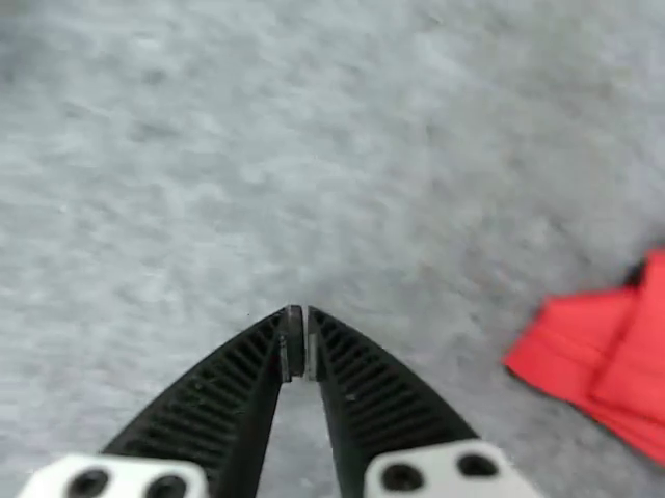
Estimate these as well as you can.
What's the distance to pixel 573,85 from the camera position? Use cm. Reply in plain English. Relative to the camera, pixel 573,85 sits at a depth of 13.8cm.
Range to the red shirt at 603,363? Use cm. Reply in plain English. The camera is separated from the red shirt at 603,363 by 14.7cm.
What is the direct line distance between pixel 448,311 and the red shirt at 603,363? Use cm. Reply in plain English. The 3D distance between pixel 448,311 and the red shirt at 603,363 comes to 5.2cm.
